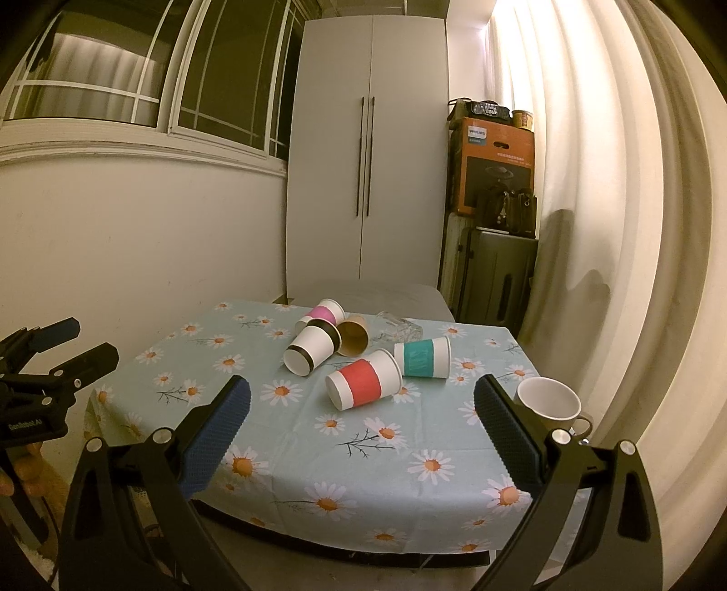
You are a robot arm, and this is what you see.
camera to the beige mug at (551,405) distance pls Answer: 0.296 m
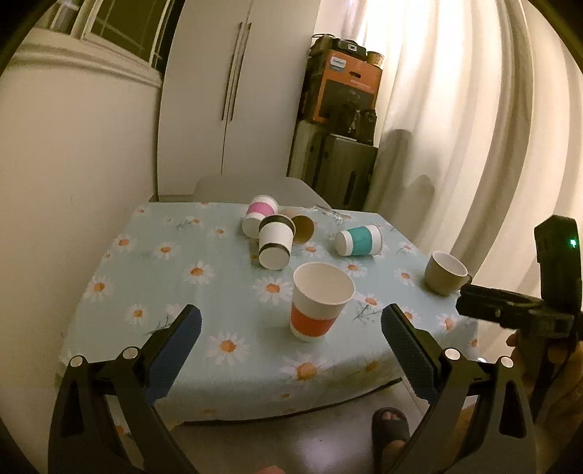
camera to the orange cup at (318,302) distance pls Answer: 0.231 m
